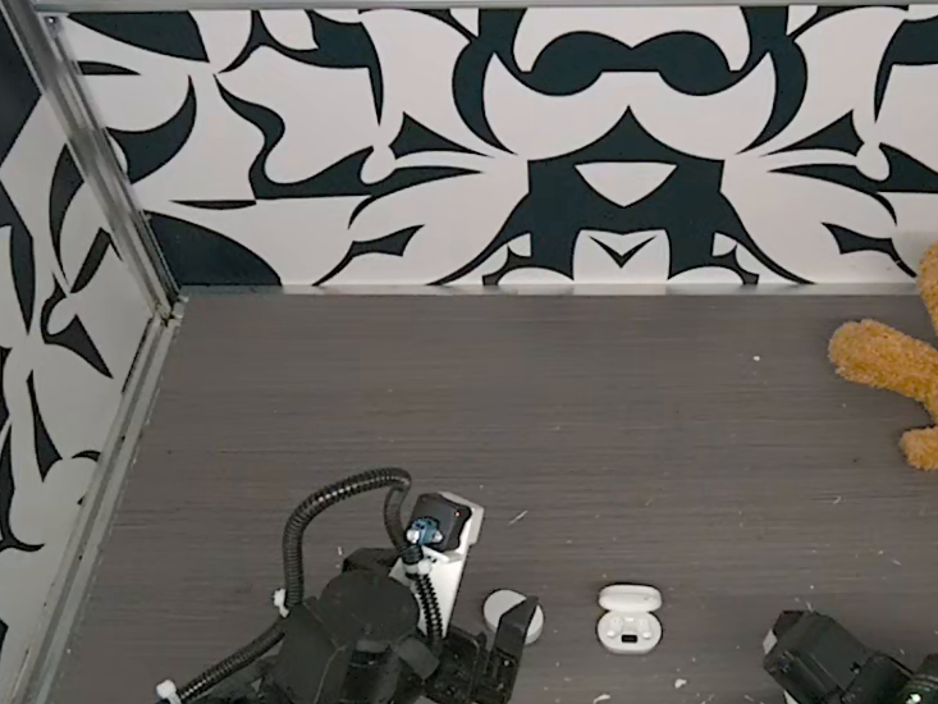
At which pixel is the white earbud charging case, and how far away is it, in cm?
(628, 624), 93.8 cm
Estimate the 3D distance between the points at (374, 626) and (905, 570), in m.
0.66
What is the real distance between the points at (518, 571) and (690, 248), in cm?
48.9
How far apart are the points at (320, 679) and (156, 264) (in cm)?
87.9
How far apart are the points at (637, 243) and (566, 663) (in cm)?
55.4
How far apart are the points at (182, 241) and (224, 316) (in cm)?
10.8
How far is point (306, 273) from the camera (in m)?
1.27
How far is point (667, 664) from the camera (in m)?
0.93
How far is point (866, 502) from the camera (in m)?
1.05
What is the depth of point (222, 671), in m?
0.55
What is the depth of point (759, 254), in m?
1.25
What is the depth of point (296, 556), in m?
0.51
